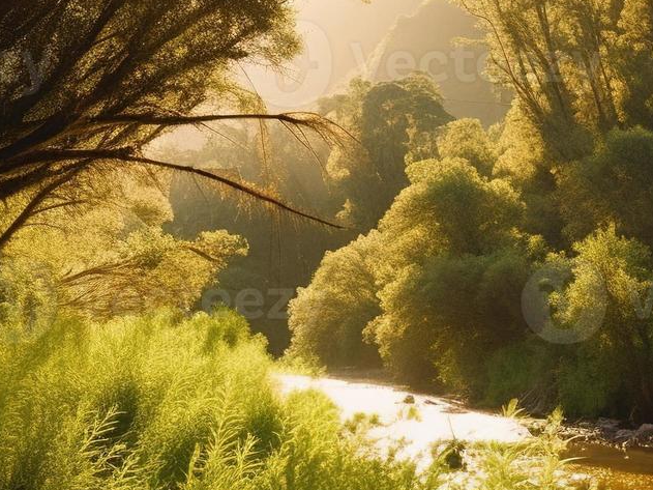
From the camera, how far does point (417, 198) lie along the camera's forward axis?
34.9 m

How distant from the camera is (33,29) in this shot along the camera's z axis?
27.3 ft

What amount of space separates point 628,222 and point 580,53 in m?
11.0

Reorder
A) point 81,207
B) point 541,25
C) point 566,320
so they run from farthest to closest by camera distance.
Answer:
point 541,25 > point 566,320 > point 81,207

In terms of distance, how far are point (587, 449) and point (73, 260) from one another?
1184 centimetres

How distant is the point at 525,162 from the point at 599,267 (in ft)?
60.6

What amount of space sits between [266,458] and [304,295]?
121 feet

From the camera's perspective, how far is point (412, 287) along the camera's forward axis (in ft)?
106

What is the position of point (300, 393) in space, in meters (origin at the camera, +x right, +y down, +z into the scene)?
(-0.28, 1.92, 10.93)

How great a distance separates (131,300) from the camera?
13721mm

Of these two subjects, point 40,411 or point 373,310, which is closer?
point 40,411

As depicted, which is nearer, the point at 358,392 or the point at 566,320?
the point at 566,320

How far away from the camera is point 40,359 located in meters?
9.07

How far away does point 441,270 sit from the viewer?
3185 centimetres

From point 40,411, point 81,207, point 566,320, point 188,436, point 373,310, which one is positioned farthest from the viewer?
point 373,310

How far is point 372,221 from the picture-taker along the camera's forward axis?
58.8 meters

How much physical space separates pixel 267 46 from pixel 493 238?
1044 inches

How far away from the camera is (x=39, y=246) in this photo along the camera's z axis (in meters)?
12.5

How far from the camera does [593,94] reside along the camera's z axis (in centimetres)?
3860

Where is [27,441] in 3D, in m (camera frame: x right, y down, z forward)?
(-1.75, 1.22, 5.48)

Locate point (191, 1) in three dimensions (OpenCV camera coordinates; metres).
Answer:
(-1.11, -2.15, 8.24)

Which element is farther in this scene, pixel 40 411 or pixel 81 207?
pixel 81 207

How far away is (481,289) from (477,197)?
18.3ft
